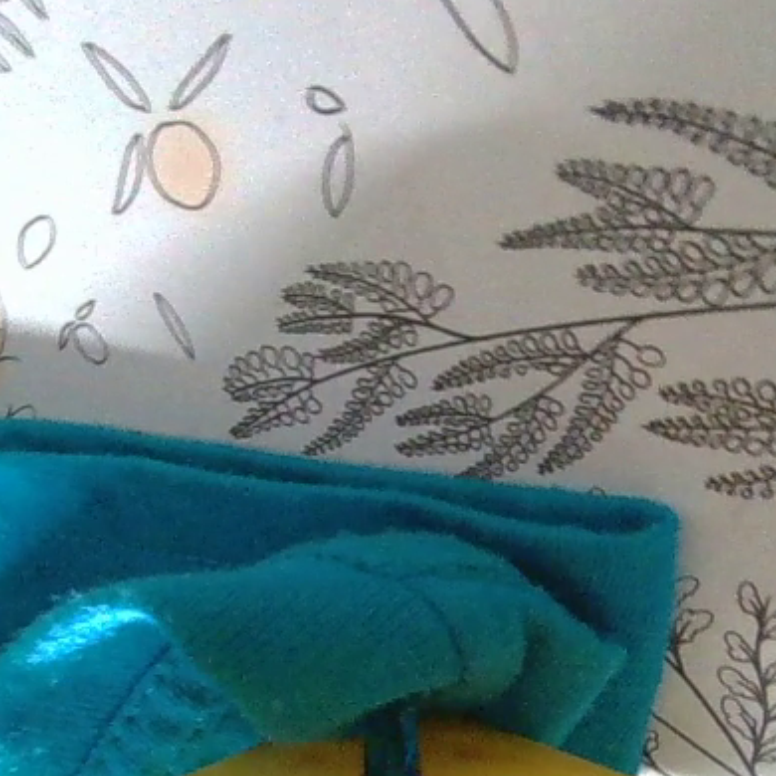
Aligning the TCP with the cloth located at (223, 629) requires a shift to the left.
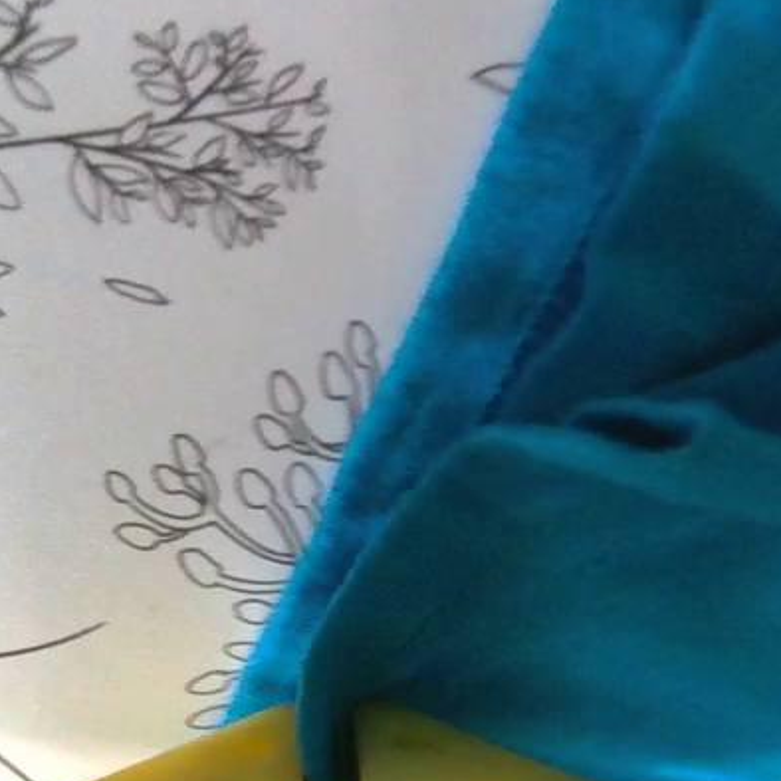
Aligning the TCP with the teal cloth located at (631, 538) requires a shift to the right.
